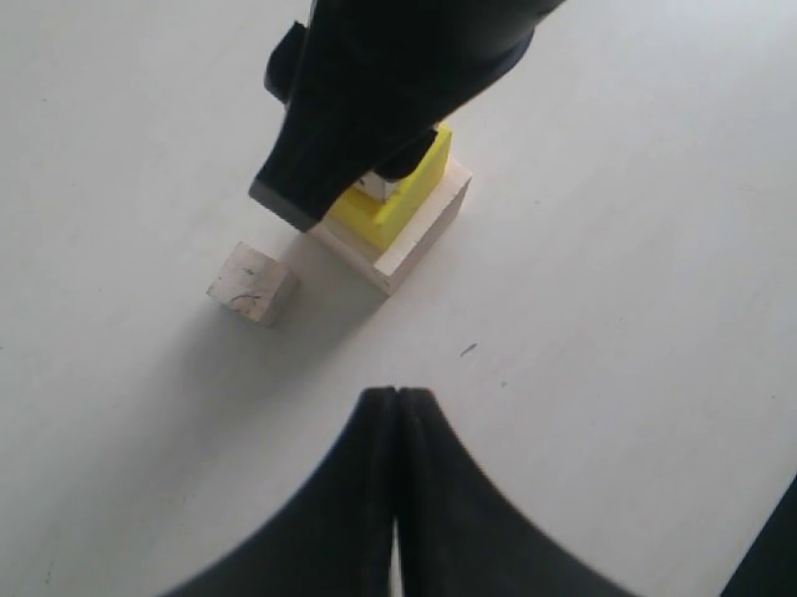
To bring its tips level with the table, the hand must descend 297 mm.
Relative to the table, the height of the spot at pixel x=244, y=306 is 39 mm.
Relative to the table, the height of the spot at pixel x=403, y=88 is 294 mm.
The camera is 420 mm above the table.
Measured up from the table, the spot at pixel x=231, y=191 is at 0 mm.
